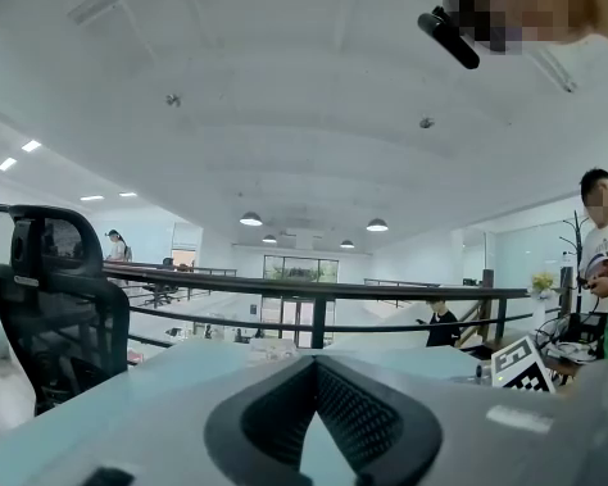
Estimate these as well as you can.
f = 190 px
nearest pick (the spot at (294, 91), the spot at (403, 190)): the spot at (294, 91)
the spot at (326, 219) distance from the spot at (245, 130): 370cm
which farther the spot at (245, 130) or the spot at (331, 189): the spot at (331, 189)
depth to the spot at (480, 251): 398cm
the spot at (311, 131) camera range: 342cm
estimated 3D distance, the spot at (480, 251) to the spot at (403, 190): 266cm
